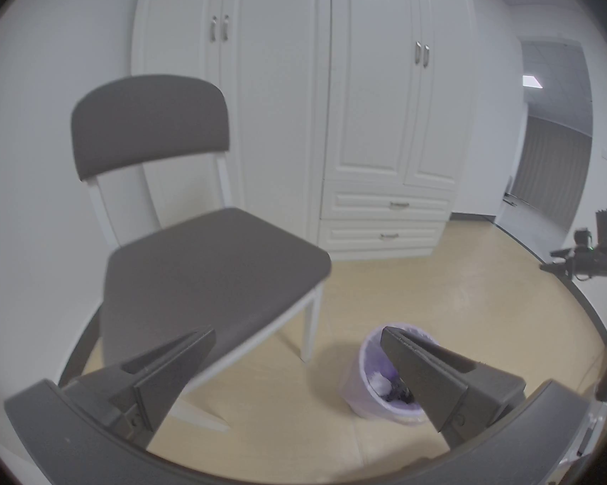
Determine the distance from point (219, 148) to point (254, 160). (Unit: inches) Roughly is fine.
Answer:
10 in
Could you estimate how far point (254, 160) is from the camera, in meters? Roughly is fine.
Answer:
0.67 m
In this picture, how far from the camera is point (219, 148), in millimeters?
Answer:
430 mm
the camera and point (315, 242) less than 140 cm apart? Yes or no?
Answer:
Yes
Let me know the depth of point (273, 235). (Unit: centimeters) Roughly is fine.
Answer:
38 cm
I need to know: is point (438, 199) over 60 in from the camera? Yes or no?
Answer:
No
